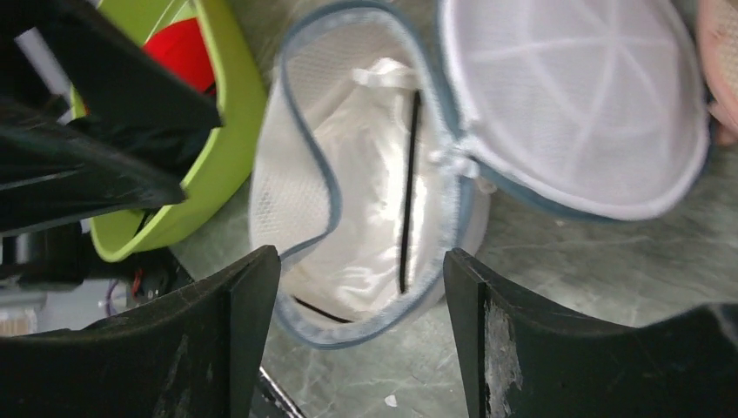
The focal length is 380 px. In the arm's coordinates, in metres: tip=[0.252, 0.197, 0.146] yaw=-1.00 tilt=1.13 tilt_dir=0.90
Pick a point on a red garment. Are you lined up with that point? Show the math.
Red garment: pixel (187, 52)
Where the gripper would land, going straight down: (479, 260)
Gap right in the image ≈ -0.304 m
Gap up in the image ≈ 0.231 m
Image right, in the arm's axes = (cos(yaw), sin(yaw)) = (cos(-1.00), sin(-1.00)) = (0.540, -0.841)
Image up, in the arm's axes = (-sin(yaw), cos(yaw)) = (0.841, 0.540)
Move = gap right * image right + gap up * image up = -0.304 * (0.540, -0.841) + 0.231 * (0.841, 0.540) = (0.030, 0.380) m
Target = tip + move = (0.252, 0.197) + (0.030, 0.380) = (0.282, 0.577) m
Distance to move = sqrt(0.030^2 + 0.380^2) = 0.381 m
Lined up (within 0.02 m)? 0.381 >= 0.02, so no
